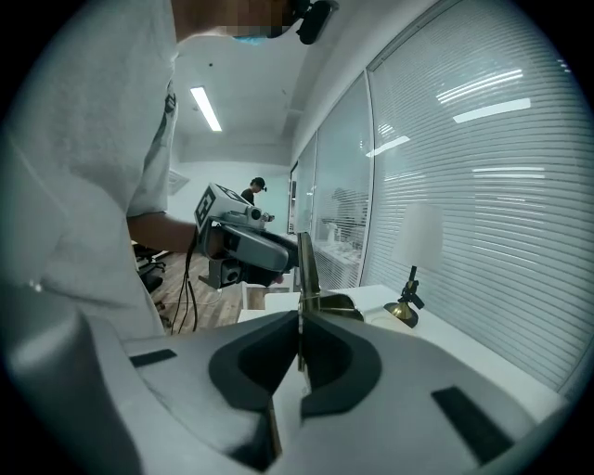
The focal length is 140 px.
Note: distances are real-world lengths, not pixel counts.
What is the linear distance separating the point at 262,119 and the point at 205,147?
1.81m

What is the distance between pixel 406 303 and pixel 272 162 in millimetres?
4139

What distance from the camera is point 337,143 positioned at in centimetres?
136.0

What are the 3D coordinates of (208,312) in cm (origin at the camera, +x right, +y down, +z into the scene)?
(-101.9, 83.6, 133.0)

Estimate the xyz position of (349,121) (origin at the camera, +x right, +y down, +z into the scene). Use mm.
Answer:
(507, -1151, 1092)

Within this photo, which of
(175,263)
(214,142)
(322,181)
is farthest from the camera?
(214,142)

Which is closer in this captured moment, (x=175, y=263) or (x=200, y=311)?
(x=200, y=311)

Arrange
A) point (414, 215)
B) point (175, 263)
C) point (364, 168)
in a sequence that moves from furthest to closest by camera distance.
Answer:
point (175, 263) → point (364, 168) → point (414, 215)

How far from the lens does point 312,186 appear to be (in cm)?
214.3

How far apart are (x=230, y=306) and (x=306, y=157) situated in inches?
111.89

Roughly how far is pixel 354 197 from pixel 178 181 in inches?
181.70

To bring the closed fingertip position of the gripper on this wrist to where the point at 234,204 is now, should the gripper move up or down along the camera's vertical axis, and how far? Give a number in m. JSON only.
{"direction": "up", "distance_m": 0.102}

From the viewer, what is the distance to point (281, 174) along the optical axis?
3672mm

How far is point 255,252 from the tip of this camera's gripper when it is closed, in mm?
69

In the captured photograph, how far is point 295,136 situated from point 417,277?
4231 millimetres

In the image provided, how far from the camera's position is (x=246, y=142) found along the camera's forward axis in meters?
3.39

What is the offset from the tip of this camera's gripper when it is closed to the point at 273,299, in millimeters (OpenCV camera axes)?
(-82, 165, 373)

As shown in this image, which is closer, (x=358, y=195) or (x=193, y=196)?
(x=358, y=195)

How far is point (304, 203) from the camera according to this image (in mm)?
2485

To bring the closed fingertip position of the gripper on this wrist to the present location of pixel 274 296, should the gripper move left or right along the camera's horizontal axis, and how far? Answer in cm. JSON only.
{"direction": "left", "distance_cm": 8.1}

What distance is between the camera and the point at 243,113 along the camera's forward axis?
2653 mm

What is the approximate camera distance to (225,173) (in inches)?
135.32

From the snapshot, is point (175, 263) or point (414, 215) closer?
point (414, 215)

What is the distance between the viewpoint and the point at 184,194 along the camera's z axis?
3273 millimetres

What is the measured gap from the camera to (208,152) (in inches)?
127.26

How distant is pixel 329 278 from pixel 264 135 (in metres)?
4.13

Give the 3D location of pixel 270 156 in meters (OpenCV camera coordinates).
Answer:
(-0.767, -2.333, 3.571)
